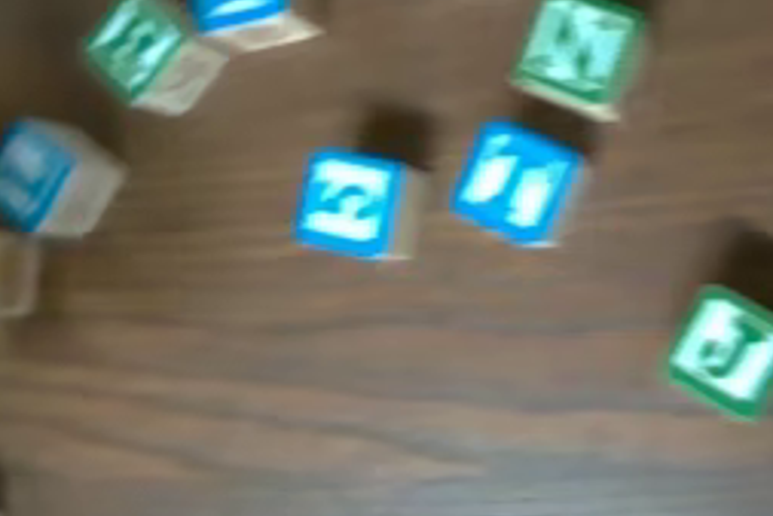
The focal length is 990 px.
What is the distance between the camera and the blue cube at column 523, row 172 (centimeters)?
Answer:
29.8cm, roughly.
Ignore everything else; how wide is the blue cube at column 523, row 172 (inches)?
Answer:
Around 1.4in, I'd say.
